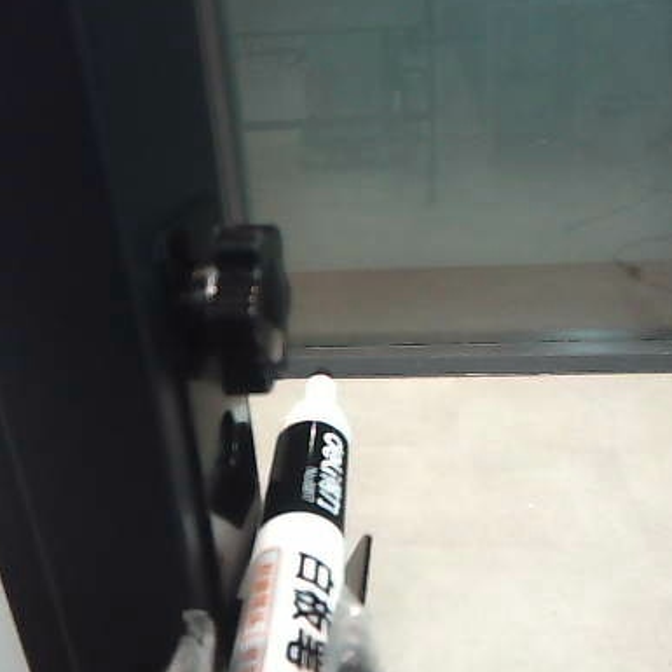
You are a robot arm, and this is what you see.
Question: Find the distance between the black knob and the camera. Report lengths in centimeters. Digits only.
Answer: 9.7

Question: Longest visible extent of the black knob? Report lengths in centimeters. Digits only.
Answer: 2.2

